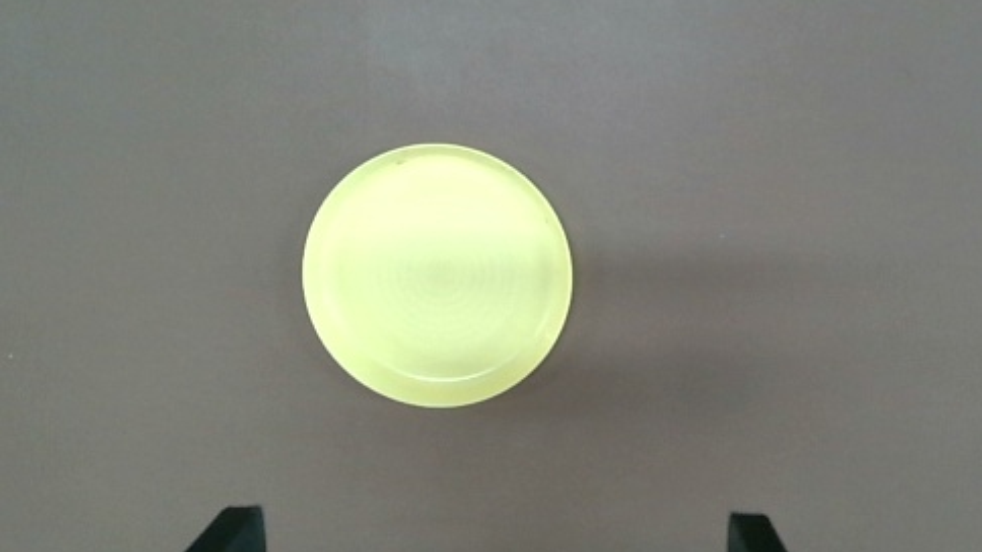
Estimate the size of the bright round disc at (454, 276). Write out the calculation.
Physical span ≈ 18.6 cm
Endpoints: (303, 276), (571, 276)
Span in pixels = 571 − 303 = 268 px
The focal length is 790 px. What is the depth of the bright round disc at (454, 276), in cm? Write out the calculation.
Distance = focal length × physical span ÷ span in pixels = 790 × 18.6 ÷ 268 = 54.8 cm
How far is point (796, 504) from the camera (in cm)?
58.5
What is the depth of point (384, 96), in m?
0.54
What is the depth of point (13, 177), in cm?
54.5
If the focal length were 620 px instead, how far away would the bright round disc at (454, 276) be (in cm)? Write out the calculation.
Distance = focal length × physical span ÷ span in pixels = 620 × 18.6 ÷ 268 = 43.0 cm
